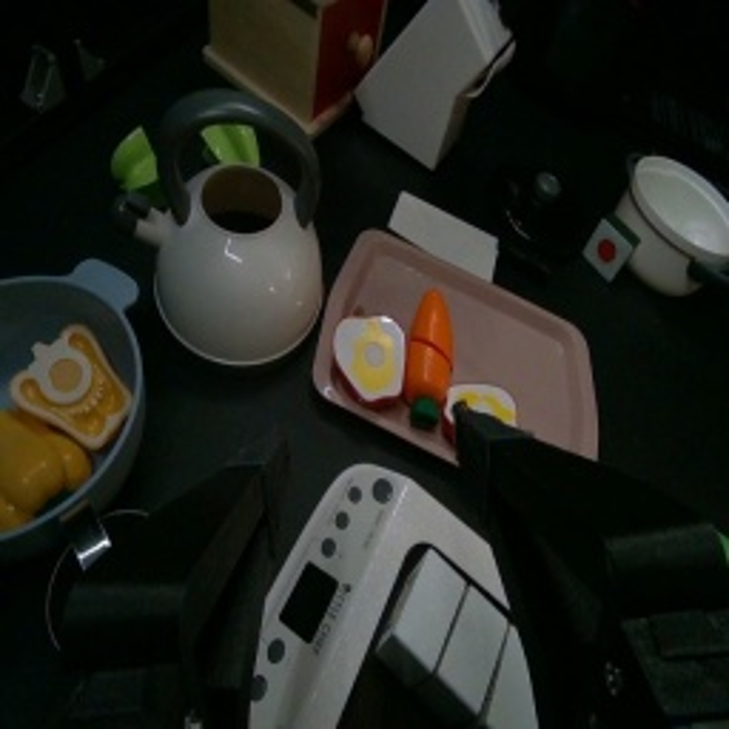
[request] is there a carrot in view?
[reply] Yes, an orange toy one.
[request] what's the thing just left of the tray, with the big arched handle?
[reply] It's a white toy kettle with a dark grey handle.
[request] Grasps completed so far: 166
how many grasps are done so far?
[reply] 166 grasps
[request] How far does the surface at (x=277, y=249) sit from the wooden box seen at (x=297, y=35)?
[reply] Roughly 23.4cm.
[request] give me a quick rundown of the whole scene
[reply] It's a dimly lit dark tabletop with toy kitchen items, seen past two black gripper fingers. There's a white kettle, a pink tray with play food, a blue pan with more play food on the left and a white pot on the right. A white toy appliance with buttons sits at the bottom, and a wooden box and a white box-like object are at the back.
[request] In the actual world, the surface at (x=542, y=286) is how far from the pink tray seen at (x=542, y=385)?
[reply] 11.0cm or so.
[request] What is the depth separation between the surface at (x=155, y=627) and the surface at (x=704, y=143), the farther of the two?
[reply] Roughly 64.1cm farther from the camera.
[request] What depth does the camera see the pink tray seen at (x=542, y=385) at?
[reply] It's 41.2cm away.
